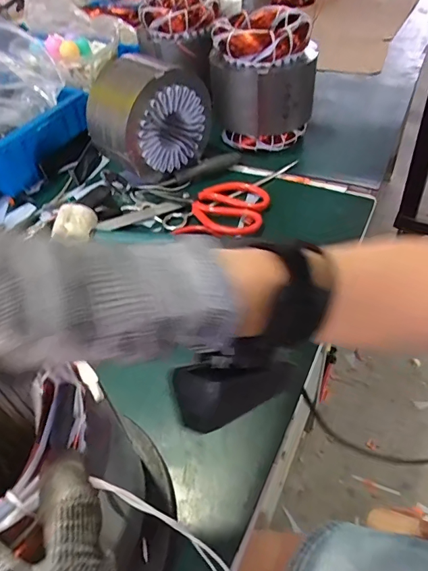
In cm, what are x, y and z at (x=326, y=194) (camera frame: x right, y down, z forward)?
(15.0, -12.1, 57.8)

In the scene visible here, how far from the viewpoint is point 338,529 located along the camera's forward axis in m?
0.496

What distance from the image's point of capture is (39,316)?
145 mm

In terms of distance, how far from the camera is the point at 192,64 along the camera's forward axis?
580 mm

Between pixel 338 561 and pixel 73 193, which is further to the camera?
pixel 73 193

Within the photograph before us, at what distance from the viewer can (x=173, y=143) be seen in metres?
0.596

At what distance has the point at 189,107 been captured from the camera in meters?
0.585

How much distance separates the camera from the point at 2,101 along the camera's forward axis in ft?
1.996

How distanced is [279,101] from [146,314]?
52.8cm

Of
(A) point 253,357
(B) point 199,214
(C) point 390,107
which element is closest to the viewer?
(A) point 253,357

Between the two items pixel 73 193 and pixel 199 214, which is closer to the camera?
pixel 199 214

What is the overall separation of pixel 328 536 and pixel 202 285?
0.443 metres

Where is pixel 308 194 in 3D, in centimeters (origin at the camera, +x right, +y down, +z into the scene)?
(12.9, -12.4, 59.1)

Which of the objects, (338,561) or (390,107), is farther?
(390,107)

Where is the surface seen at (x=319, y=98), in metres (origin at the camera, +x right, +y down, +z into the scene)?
(0.199, -0.351, 0.815)

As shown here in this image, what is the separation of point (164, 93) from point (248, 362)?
0.431 meters

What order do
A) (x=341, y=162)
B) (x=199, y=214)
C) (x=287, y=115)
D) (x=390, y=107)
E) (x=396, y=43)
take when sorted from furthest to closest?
(x=341, y=162), (x=396, y=43), (x=390, y=107), (x=287, y=115), (x=199, y=214)

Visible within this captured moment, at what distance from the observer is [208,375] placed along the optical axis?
0.707 feet

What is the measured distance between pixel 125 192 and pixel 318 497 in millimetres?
823

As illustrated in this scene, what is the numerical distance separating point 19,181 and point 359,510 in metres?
0.970

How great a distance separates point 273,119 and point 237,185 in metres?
0.122

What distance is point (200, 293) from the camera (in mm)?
165

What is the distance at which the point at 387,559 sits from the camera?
17.92 inches
